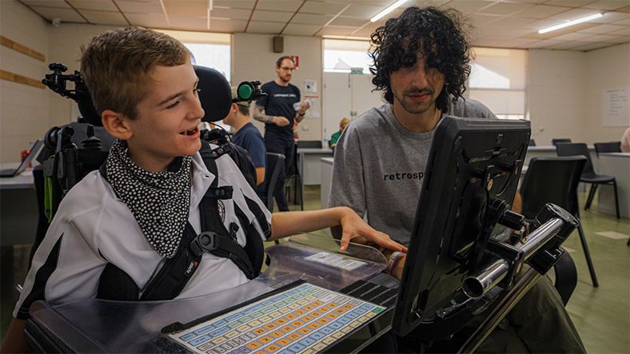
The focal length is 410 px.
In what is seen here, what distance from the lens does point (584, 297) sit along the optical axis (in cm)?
252

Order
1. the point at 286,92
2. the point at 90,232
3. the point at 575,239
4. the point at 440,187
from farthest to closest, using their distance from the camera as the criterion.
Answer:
the point at 286,92
the point at 575,239
the point at 90,232
the point at 440,187

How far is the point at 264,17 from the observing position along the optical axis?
640 centimetres

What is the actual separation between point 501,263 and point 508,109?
929 centimetres

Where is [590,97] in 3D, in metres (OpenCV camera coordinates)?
(6.06, -1.76, 9.12)

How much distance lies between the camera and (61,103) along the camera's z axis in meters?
6.86

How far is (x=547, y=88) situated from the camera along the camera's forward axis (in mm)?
8977

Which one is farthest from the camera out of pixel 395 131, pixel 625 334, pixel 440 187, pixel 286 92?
pixel 286 92

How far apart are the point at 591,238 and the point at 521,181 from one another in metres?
1.90

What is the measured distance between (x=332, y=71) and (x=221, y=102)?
23.3 feet

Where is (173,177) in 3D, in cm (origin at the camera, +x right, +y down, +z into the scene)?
(-30, 0, 87)

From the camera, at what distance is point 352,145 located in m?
1.45

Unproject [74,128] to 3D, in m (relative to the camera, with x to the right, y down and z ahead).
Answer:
(-0.67, -0.14, 1.16)

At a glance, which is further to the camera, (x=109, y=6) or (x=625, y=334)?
(x=109, y=6)

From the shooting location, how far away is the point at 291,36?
762 cm

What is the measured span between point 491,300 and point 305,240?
0.51 metres

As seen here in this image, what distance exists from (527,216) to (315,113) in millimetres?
5750

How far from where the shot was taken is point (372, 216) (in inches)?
56.6

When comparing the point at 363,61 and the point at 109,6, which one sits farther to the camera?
the point at 363,61

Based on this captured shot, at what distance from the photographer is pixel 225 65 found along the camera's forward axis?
7559mm

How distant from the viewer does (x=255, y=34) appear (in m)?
7.45

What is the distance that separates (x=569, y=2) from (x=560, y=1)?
7.5 inches

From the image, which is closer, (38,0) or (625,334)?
(625,334)
